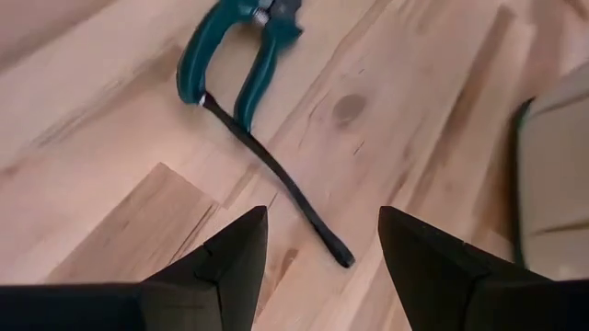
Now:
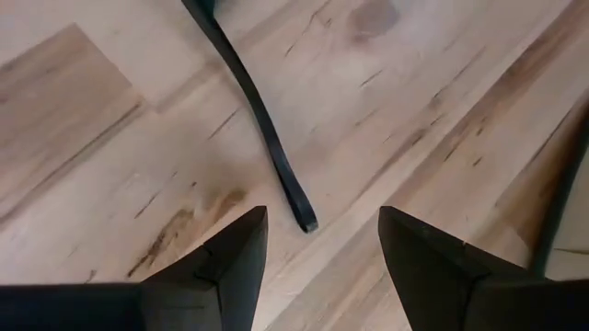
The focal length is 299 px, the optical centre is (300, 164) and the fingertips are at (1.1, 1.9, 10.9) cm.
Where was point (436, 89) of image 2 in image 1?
[404, 145]
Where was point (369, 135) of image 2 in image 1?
[368, 188]
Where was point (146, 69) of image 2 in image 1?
[211, 181]
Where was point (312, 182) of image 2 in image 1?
[341, 231]
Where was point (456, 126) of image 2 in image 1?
[426, 166]
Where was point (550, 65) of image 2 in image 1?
[474, 109]
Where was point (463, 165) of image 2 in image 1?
[440, 192]
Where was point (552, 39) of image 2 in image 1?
[467, 93]
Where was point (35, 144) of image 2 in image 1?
[154, 247]
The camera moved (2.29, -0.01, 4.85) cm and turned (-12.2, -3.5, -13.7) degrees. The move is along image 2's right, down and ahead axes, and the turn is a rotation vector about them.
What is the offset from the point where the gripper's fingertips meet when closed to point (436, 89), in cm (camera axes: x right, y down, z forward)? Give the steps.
Same point in image 1: (404, 145)
Lens distortion: small
Corrected for the turn = (404, 145) rotated by (12.2, 3.5, 13.7) degrees = (438, 108)
Disparity in y = 108 - 89 = 19 px
Pixels from centre = 108 - 164 = -56 px
Depth = (focal length × move down - pixels from centre × move ahead) / disparity = (299 × (-0.01) - (-56) × 4.85) / 19 = (-2.99 - (-271.6)) / 19 = 268.61 / 19 = 14.1 cm
Right of the camera = (x - centre x) × depth / focal length = (436 - 300) × 14.1 / 299 = 6.4 cm
Down from the camera = (y - centre y) × depth / focal length = (89 - 164) × 14.1 / 299 = -3.5 cm
Offset = (right, down, depth) - fingertips = (6.4, -3.5, 14.1) - (1.1, 1.9, 10.9) = (5.3, -5.4, 3.2) cm
Would closing now pinch that exact spot? no
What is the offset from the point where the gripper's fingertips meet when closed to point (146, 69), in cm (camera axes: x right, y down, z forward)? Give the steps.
Same point in image 1: (211, 181)
Lens distortion: small
Corrected for the turn = (211, 181) rotated by (12.2, 3.5, 13.7) degrees = (235, 98)
Disparity in x = 235 - 146 = 89 px
Pixels from centre = 235 - 300 = -65 px
Depth = (focal length × move right - pixels from centre × move ahead) / disparity = (299 × 2.29 - (-65) × 4.85) / 89 = (684.71 - (-315.25)) / 89 = 999.96 / 89 = 11.2 cm
Right of the camera = (x - centre x) × depth / focal length = (146 - 300) × 11.2 / 299 = -5.8 cm
Down from the camera = (y - centre y) × depth / focal length = (69 - 164) × 11.2 / 299 = -3.6 cm
Offset = (right, down, depth) - fingertips = (-5.8, -3.6, 11.2) - (1.1, 1.9, 10.9) = (-6.9, -5.5, 0.3) cm
Would closing now pinch that exact spot? no
